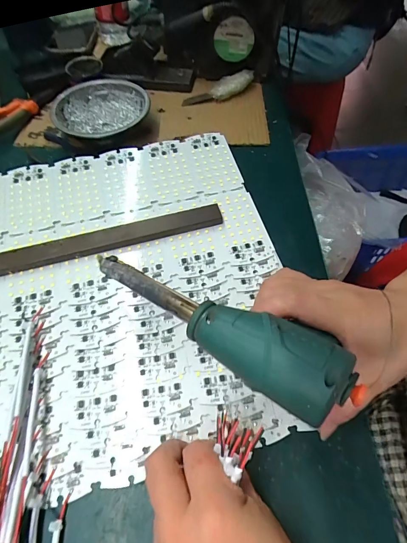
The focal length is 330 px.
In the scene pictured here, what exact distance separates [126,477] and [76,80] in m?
0.51

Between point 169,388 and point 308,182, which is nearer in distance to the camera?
point 169,388

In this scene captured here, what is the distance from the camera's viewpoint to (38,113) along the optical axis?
48.6cm

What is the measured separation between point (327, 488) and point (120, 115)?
0.48 metres

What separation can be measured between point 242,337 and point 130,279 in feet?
0.29

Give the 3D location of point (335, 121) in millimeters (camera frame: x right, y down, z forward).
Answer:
(582, -662, 1465)

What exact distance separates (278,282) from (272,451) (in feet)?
0.41

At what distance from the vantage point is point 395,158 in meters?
1.19

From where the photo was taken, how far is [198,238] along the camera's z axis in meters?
0.33

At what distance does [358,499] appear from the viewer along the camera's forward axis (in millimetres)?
233

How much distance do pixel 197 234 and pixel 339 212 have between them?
1.546ft

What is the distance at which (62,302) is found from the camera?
0.959 ft

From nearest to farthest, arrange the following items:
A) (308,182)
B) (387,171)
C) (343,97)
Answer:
(308,182) < (387,171) < (343,97)

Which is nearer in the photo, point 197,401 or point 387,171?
point 197,401

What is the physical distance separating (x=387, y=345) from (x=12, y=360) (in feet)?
0.94

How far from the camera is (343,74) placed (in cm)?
116.4

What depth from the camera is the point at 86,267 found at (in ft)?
1.01

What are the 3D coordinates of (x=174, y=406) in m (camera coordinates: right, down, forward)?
(-0.023, 0.106, 0.259)

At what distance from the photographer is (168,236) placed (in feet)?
1.06

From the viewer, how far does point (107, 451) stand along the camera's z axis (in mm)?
246

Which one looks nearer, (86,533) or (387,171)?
(86,533)

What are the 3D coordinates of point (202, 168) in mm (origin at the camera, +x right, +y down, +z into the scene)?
(-1, -114, 368)

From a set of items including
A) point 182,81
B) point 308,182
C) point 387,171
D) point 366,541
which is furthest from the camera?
point 387,171
